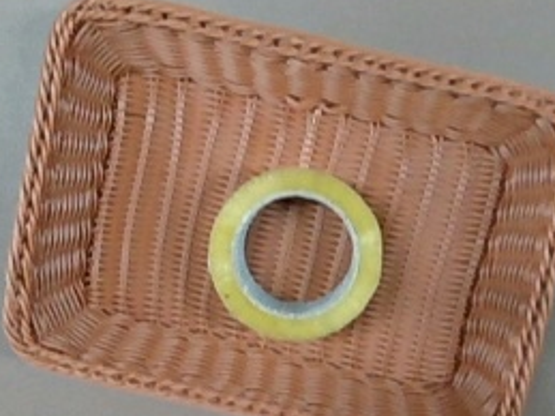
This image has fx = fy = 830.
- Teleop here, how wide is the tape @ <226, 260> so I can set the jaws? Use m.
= 0.114
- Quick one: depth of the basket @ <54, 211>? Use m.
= 0.557
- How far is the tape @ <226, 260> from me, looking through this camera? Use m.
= 0.540
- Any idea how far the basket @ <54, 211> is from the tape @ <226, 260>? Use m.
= 0.122
